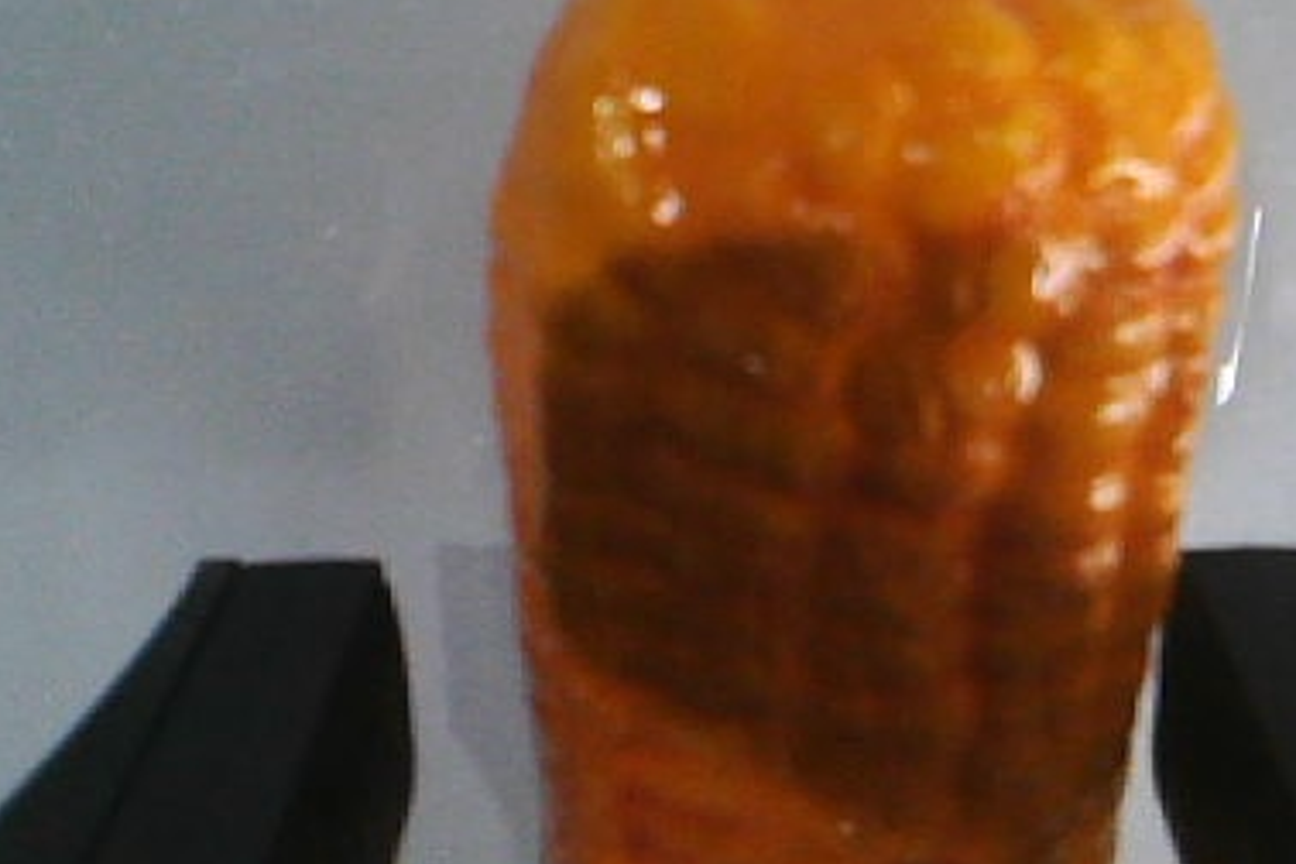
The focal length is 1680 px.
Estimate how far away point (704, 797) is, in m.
0.101
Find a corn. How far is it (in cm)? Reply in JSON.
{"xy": [865, 197], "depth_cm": 8.8}
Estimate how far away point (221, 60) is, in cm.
13.4
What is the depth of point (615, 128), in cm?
9.0
